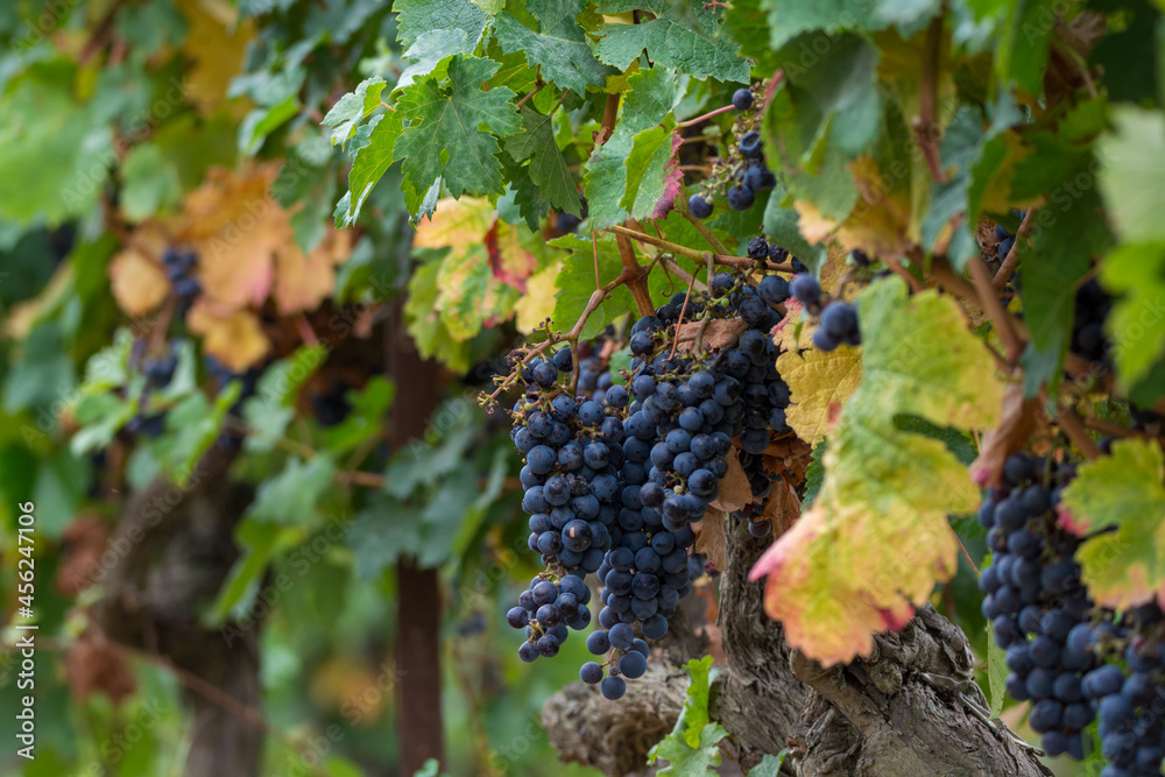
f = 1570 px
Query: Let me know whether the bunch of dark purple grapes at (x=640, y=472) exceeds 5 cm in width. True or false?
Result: true
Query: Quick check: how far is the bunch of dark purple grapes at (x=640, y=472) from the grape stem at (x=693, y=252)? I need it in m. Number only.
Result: 0.105
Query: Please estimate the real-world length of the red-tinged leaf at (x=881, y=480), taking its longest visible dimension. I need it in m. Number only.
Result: 0.135
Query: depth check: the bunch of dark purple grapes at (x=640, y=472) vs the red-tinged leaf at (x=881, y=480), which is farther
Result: bunch of dark purple grapes
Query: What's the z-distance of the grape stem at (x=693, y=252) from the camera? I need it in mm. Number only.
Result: 701
